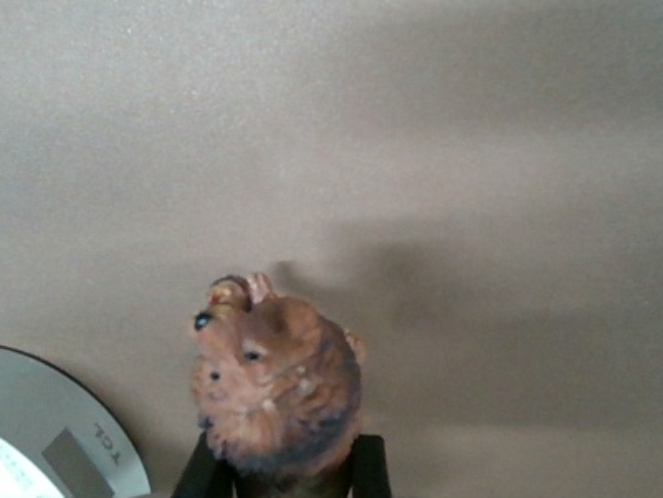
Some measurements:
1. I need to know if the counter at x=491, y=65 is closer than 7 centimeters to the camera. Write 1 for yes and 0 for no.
0
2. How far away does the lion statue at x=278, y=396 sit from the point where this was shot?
13 centimeters
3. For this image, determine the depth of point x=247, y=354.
13 centimeters
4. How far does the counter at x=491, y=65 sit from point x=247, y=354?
10 centimeters
